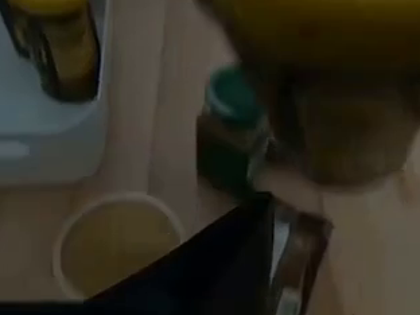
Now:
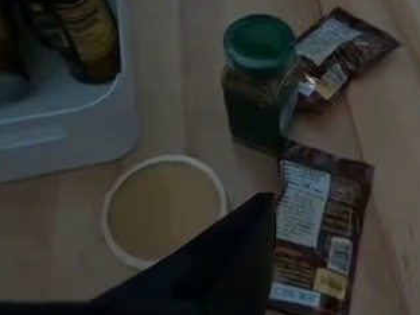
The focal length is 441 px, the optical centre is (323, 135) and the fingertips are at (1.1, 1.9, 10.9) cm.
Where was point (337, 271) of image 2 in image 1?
out of view
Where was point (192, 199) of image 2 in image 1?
[150, 242]
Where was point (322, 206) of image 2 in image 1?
[278, 256]
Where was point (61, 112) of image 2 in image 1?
[29, 131]
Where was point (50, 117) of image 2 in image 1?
[16, 135]
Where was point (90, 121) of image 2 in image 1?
[57, 141]
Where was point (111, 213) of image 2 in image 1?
[66, 243]
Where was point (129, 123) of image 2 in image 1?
[96, 147]
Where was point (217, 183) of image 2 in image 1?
[177, 226]
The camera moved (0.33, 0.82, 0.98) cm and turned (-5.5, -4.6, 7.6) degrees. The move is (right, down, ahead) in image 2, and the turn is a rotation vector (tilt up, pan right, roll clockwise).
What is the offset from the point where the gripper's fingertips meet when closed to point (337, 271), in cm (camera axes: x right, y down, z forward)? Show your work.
Match in image 1: out of view, so can't triangulate
Depth by eye ≈ 30.0 cm
Right of the camera = (x - centre x) × depth / focal length = (337 - 323) × 30.0 / 441 = 1.0 cm
Down from the camera = (y - centre y) × depth / focal length = (271 - 135) × 30.0 / 441 = 9.3 cm
Offset = (right, down, depth) - fingertips = (1.0, 9.3, 30.0) - (1.1, 1.9, 10.9) = (-0.1, 7.4, 19.1) cm
Would closing now pinch that exact spot? no
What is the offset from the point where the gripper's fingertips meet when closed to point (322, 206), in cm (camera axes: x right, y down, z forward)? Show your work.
Match in image 1: (278, 256)
Lens distortion: small
With the camera's turn undone = (278, 256) rotated by (5.5, 4.6, -7.6) degrees = (327, 214)
Shift in y = 214 - 206 = 8 px, too small to triangulate
Depth by eye ≈ 31.9 cm
Right of the camera = (x - centre x) × depth / focal length = (322 - 323) × 31.9 / 441 = -0.1 cm
Down from the camera = (y - centre y) × depth / focal length = (206 - 135) × 31.9 / 441 = 5.1 cm
Offset = (right, down, depth) - fingertips = (-0.1, 5.1, 31.9) - (1.1, 1.9, 10.9) = (-1.2, 3.2, 21.0) cm
Would closing now pinch that exact spot? no
